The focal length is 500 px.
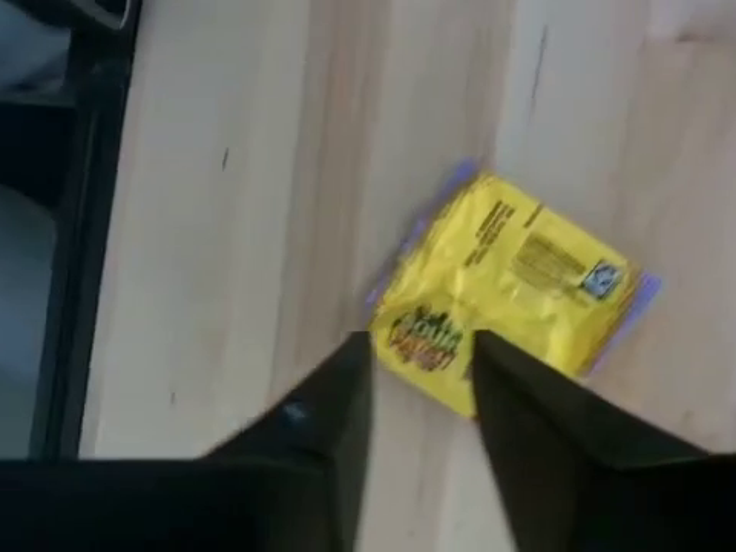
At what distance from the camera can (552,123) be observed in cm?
17.1

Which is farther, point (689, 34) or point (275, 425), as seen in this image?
point (689, 34)

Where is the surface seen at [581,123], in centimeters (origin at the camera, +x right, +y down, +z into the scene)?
(7.4, -5.3, 16.9)

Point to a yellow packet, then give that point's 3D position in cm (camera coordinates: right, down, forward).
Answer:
(512,299), at (4.9, 0.8, 16.6)

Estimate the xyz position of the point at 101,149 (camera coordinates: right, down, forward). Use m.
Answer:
(-0.099, -0.047, 0.190)

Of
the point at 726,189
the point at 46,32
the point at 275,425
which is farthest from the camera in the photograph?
the point at 46,32

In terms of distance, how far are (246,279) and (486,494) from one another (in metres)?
0.115

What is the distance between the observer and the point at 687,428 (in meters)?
0.165

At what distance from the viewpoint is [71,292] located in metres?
0.192

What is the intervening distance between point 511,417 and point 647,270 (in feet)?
0.371

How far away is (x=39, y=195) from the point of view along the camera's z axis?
195 mm

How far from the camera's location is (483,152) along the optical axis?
0.570ft

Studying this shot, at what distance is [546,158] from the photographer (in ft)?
0.561

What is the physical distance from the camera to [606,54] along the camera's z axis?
16.8 centimetres

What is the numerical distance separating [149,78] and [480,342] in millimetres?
162

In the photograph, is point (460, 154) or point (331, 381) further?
point (460, 154)

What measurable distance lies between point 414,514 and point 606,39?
0.180 m

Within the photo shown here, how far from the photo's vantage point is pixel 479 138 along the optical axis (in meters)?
0.174
